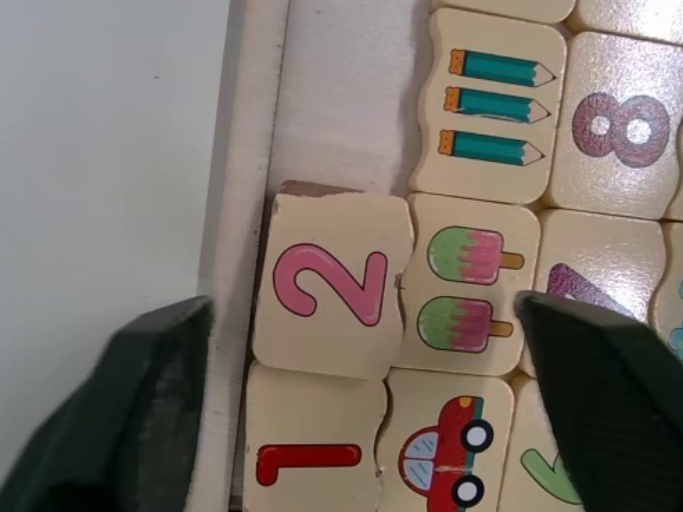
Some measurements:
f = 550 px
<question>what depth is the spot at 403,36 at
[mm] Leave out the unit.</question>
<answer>107</answer>
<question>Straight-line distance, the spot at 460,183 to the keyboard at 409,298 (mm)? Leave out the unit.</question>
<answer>keyboard not found</answer>
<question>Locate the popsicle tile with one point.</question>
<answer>466,289</answer>
